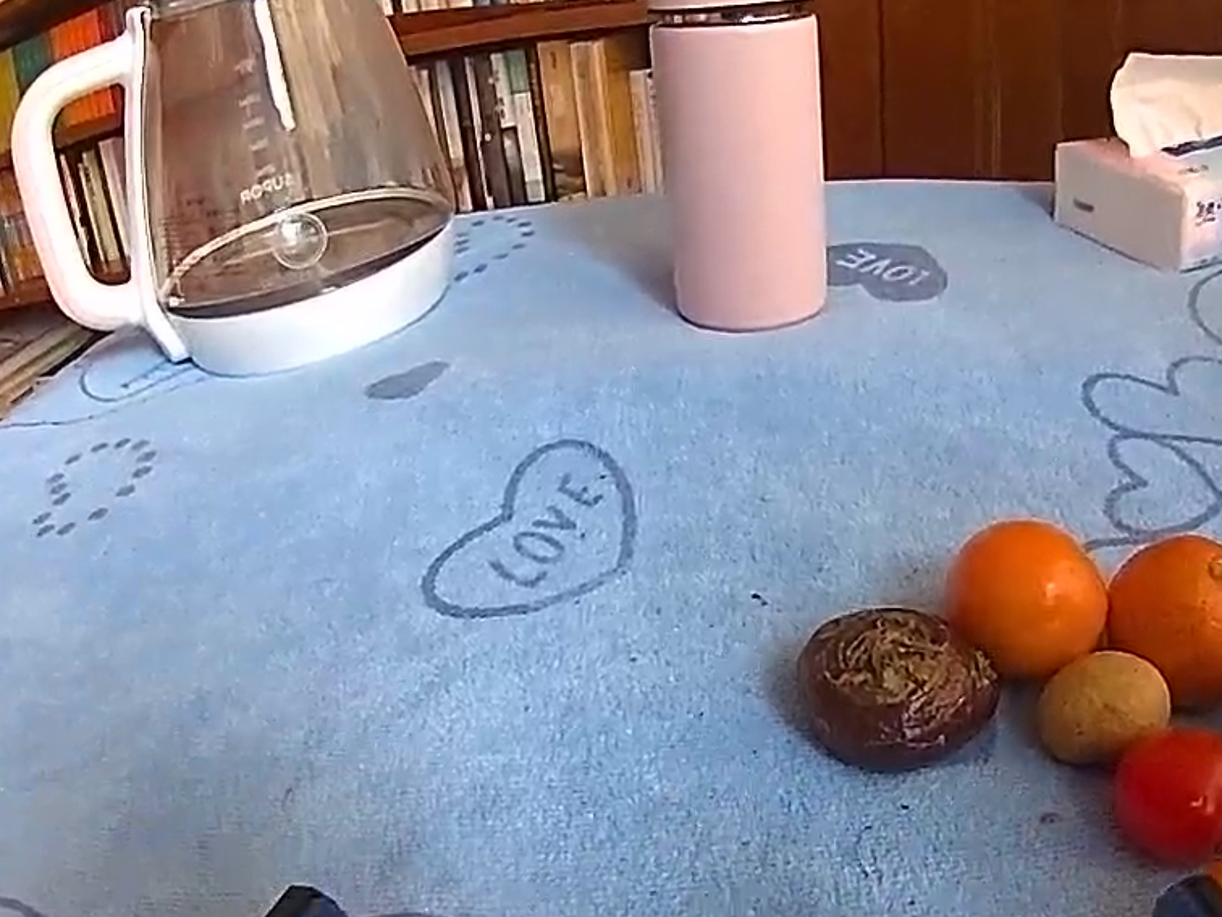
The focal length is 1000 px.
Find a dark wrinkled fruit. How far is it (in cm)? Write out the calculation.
Location: (899, 688)
Edge pixels: (802, 688), (998, 688)
Size in pixels = 998 - 802 = 196 px
True size: about 4.1 cm
Distance = focal length * true size / size in pixels = 1000 * 4.1 / 196 = 20.9 cm
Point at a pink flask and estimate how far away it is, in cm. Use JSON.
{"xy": [737, 60], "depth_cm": 32.6}
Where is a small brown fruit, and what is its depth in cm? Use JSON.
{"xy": [1104, 696], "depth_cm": 19.3}
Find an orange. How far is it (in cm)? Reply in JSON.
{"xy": [1185, 600], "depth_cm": 20.1}
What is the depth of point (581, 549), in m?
0.274
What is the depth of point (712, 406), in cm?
32.7
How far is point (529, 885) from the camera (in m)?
0.186
